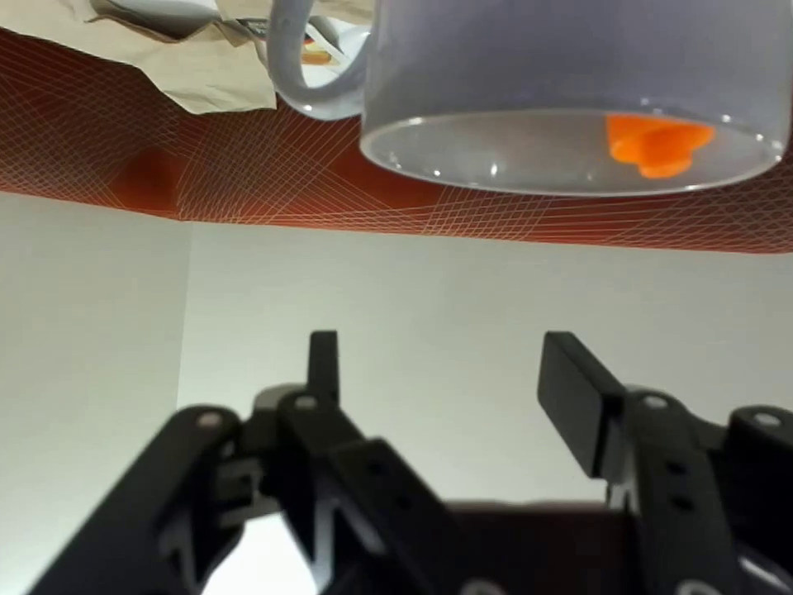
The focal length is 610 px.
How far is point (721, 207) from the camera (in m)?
0.92
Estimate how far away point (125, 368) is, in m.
1.65
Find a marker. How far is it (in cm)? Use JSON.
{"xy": [657, 147], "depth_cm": 13.2}
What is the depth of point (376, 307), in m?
1.50
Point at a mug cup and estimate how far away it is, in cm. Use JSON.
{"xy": [562, 58], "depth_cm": 11.2}
